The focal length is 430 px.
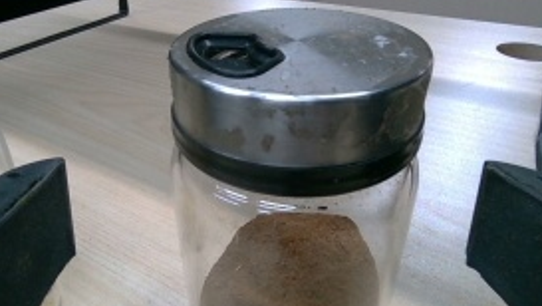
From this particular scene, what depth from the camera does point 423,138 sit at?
0.898 ft

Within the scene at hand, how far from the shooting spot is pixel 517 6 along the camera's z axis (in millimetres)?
1434

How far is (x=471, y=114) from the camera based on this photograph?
301 millimetres

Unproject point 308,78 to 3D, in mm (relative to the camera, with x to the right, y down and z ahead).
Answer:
(7, -13, 79)

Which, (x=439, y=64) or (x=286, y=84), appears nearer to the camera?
(x=286, y=84)

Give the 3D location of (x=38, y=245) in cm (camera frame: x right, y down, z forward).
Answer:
(-4.4, 1.7, 7.7)

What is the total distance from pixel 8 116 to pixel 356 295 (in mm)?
292

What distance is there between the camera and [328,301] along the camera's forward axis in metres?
0.098

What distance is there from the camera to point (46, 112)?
30.0 cm

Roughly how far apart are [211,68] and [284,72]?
0.046ft

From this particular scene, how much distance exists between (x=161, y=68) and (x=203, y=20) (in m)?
0.153

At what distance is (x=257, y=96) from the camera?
7.3 centimetres

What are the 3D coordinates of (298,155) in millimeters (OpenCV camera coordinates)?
(5, 0, 77)

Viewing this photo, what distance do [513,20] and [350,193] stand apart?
162.9cm

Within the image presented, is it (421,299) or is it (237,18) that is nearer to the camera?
(237,18)

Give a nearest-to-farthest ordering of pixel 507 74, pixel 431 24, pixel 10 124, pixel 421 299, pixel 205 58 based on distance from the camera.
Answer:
pixel 205 58 → pixel 421 299 → pixel 10 124 → pixel 507 74 → pixel 431 24

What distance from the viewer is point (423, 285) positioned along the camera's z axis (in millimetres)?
177

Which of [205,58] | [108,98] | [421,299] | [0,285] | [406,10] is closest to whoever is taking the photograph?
[0,285]

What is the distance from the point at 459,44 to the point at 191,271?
15.27 inches

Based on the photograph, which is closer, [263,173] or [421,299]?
[263,173]

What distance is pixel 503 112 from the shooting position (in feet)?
0.994

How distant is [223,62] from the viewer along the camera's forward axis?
8.6 cm
